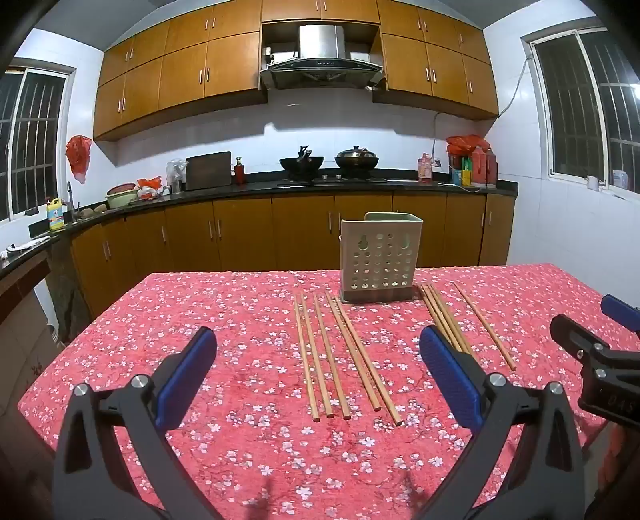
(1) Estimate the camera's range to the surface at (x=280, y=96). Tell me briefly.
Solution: The camera is separated from the surface at (x=280, y=96) by 66.7 in.
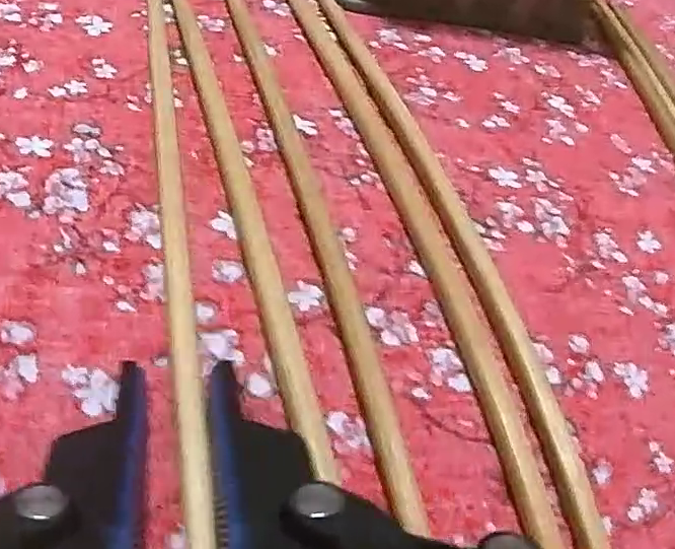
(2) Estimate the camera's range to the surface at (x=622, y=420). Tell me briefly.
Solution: The camera is separated from the surface at (x=622, y=420) by 6.2 in.
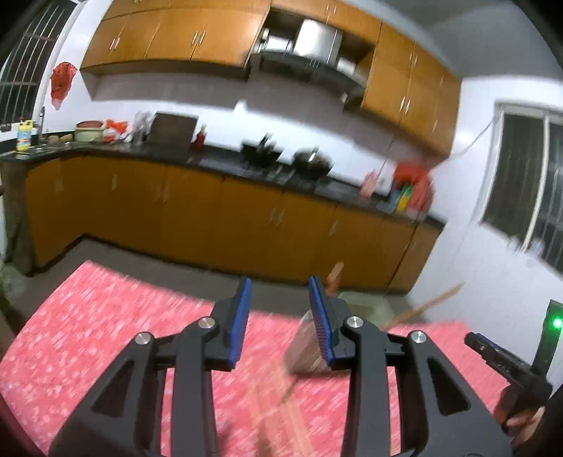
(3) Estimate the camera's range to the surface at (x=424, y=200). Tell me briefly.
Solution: The camera is separated from the surface at (x=424, y=200) by 67.6 in.
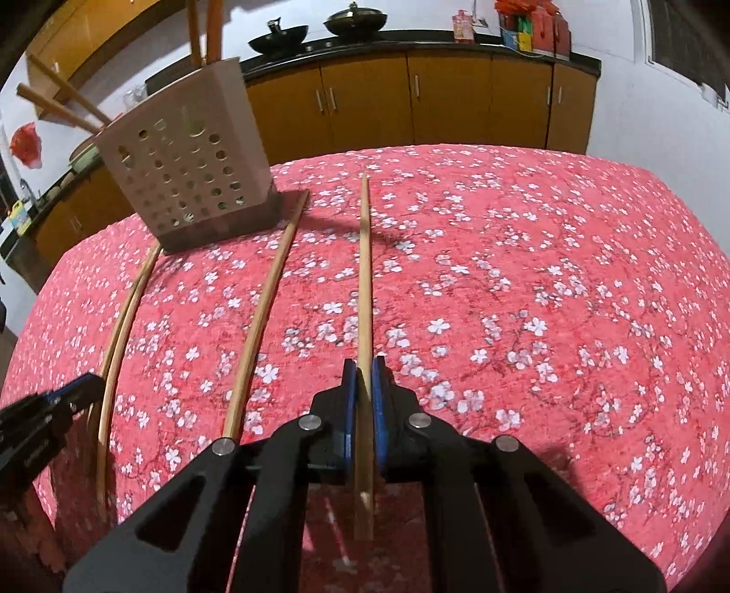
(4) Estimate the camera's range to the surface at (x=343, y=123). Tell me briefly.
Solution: The camera is separated from the surface at (x=343, y=123) by 43.8 in.
